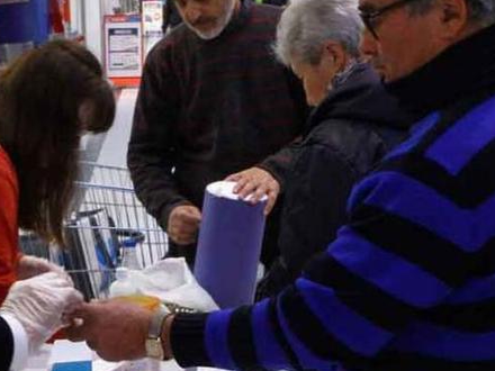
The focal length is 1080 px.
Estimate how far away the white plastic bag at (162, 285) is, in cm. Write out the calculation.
Edges: (108, 289), (218, 306)
Real size ≈ 25.6 cm
Size in the image = sqrt((218 - 108)^2 + (306 - 289)^2) = 111 px
Distance = focal length * real size / size in the image = 1080 * 25.6 / 111 = 249.1 cm
